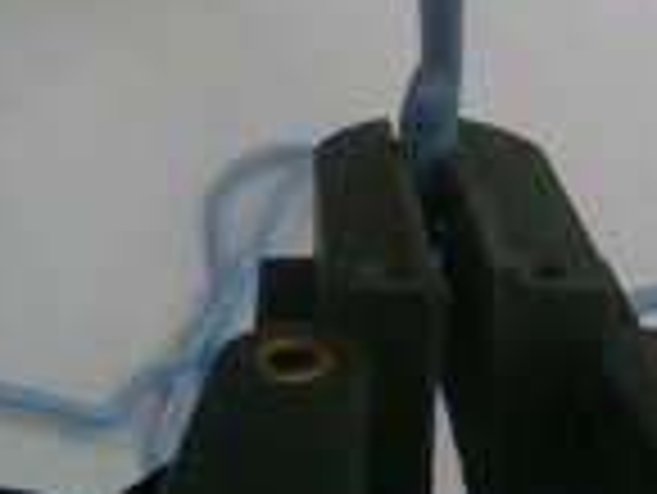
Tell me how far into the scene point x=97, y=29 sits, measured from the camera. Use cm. I'd say 28.4 centimeters.
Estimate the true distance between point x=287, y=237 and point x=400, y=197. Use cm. approx 17.8 centimeters
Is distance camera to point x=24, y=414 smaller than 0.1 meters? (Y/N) N
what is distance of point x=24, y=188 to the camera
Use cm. Its depth is about 25.6 centimeters.
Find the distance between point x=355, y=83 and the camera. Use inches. Point x=355, y=83 sits about 11.8 inches away.
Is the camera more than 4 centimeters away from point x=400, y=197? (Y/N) Y
